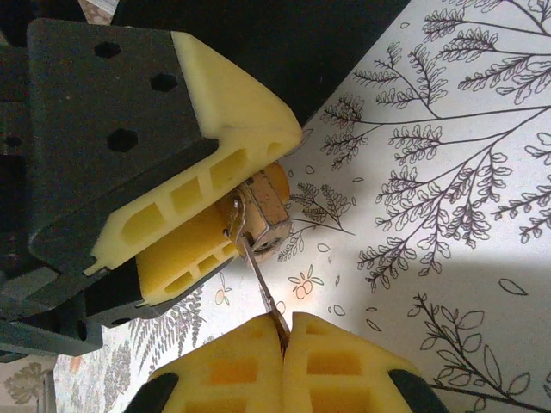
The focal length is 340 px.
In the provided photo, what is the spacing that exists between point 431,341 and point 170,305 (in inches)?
3.39

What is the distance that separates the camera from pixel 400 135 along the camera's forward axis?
0.359ft

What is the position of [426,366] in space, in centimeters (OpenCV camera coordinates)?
(3.6, 3.9, 8.1)

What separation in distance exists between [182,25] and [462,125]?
91 millimetres

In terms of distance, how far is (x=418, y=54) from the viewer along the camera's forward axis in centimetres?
11.3

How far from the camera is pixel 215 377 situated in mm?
69

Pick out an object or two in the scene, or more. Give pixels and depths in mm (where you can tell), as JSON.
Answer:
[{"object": "padlock", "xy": [266, 210], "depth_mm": 92}, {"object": "key", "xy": [262, 288]}, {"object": "flowered table", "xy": [448, 172], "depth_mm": 92}]

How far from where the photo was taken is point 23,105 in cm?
7.5

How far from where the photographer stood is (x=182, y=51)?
0.078 metres

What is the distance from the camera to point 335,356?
71 millimetres

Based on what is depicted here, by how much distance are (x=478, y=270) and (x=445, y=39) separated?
2.93 inches

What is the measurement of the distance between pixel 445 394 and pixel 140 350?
226 millimetres

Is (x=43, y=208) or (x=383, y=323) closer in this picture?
(x=43, y=208)

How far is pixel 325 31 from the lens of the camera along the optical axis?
12.9 centimetres

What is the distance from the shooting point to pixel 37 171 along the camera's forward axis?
0.060 meters

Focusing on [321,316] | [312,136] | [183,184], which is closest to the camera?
[183,184]

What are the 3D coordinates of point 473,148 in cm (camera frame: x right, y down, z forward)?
(5.2, -1.5, 8.8)

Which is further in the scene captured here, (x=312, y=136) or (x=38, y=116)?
(x=312, y=136)
